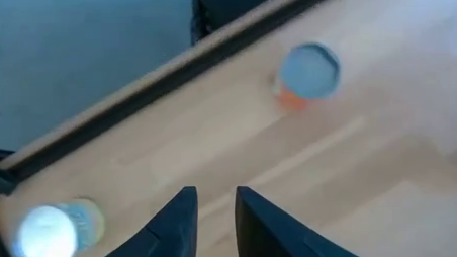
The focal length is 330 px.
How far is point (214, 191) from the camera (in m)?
0.410
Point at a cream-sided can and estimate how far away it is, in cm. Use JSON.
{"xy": [56, 232], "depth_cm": 32.1}
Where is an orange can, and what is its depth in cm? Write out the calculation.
Position in the image: (306, 73)
Endpoints: (292, 50), (317, 99)
Span in the image = sqrt((317 - 292)^2 + (99 - 50)^2) = 55 px
Actual span ≈ 6.0 cm
Depth = focal length * actual span / span in the image = 330 * 6.0 / 55 = 36.0 cm
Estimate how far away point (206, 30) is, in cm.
88.2
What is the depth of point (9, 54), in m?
1.373
